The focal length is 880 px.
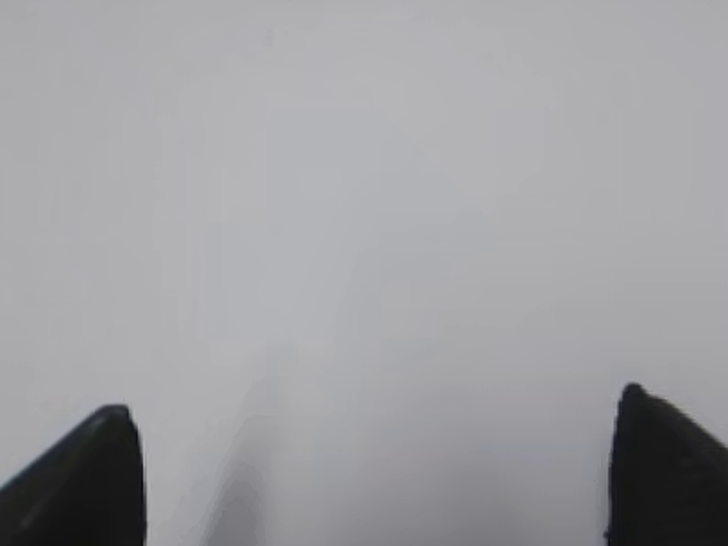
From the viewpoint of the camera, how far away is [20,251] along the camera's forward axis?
8.40 inches

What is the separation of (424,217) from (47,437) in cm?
9.6

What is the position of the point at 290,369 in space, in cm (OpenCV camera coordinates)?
(-1.5, 2.0, 18.2)

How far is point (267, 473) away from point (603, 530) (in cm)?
6.2

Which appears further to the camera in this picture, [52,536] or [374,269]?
[374,269]

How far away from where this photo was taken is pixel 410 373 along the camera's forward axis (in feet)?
0.586

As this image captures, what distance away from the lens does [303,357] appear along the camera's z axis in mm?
184

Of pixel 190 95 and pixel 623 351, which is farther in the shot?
pixel 190 95

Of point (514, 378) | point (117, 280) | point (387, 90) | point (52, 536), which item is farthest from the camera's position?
point (387, 90)

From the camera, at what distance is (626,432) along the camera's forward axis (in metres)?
0.111

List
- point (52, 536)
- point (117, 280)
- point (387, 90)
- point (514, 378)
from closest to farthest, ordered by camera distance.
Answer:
point (52, 536)
point (514, 378)
point (117, 280)
point (387, 90)

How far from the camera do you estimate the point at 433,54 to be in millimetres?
257

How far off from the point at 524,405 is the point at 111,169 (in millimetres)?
127

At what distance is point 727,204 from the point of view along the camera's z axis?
0.668 ft

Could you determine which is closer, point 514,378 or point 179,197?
point 514,378

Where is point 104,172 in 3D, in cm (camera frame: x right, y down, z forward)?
(-6.8, -2.6, 23.2)

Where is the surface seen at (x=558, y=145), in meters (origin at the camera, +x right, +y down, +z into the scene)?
(0.050, -0.033, 0.224)

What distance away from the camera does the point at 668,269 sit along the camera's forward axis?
7.54 inches

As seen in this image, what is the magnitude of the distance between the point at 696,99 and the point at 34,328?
174 mm

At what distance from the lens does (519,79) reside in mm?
245

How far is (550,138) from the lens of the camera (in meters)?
0.226

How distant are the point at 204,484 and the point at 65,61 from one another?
0.522ft

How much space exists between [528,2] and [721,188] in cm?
9.7
